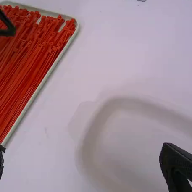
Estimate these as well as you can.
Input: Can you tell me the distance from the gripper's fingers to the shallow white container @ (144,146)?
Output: Approx. 0.19 metres
